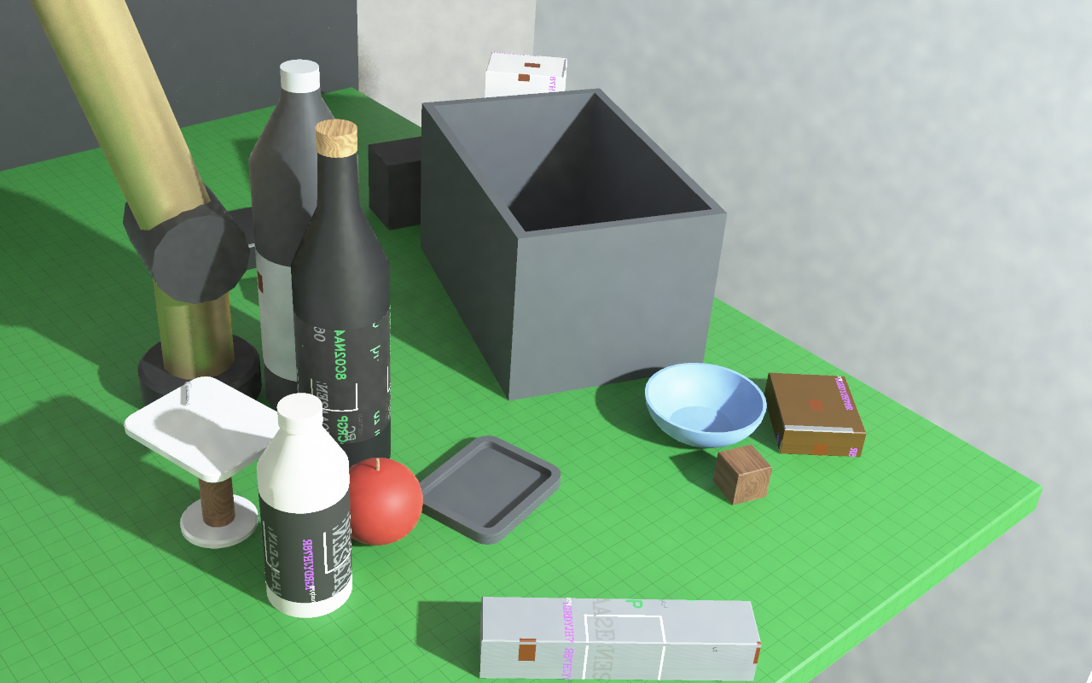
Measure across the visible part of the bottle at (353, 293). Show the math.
True span ≈ 7.3 cm
Opposite edges: (293, 294), (389, 293)
Span in pixels = √((389 - 293)² + (294 - 293)²) = 96 px
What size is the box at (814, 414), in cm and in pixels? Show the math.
True span ≈ 8.0 cm
Opposite edges: (769, 412), (859, 416)
Span in pixels = √((859 - 769)² + (416 - 412)²) = 90 px
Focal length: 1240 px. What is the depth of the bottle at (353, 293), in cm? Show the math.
Depth = focal length × true span / span in pixels = 1240 × 7.3 / 96 = 94.3 cm
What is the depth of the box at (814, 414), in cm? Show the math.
Depth = focal length × true span / span in pixels = 1240 × 8.0 / 90 = 110.2 cm
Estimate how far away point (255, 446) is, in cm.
90.4
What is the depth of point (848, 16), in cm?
150.5
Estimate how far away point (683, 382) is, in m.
1.151
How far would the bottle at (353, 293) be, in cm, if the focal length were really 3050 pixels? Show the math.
Depth = focal length × true span / span in pixels = 3050 × 7.3 / 96 = 231.9 cm
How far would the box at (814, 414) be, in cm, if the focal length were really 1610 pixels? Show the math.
Depth = focal length × true span / span in pixels = 1610 × 8.0 / 90 = 143.1 cm
